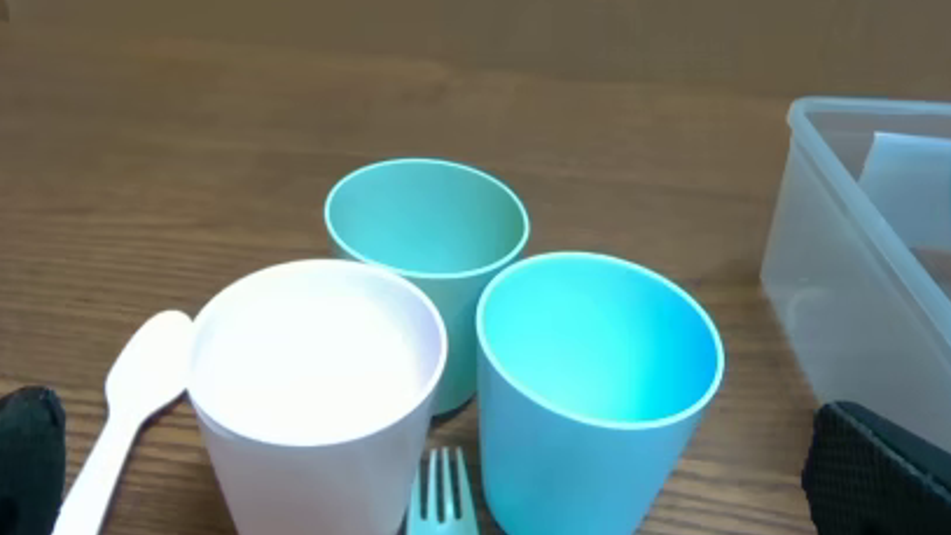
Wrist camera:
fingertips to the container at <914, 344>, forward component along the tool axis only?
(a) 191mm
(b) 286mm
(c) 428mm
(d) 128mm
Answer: (d) 128mm
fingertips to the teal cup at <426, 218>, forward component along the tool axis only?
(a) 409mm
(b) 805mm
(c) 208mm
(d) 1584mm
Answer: (c) 208mm
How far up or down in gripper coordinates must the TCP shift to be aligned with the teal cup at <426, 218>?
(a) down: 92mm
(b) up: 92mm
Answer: (a) down: 92mm
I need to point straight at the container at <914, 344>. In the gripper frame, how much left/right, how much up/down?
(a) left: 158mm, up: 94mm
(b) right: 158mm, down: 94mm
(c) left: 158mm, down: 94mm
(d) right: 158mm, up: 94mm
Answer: (b) right: 158mm, down: 94mm
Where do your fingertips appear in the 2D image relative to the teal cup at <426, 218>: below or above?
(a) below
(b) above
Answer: (a) below
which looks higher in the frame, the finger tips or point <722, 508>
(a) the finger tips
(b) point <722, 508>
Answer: (a) the finger tips
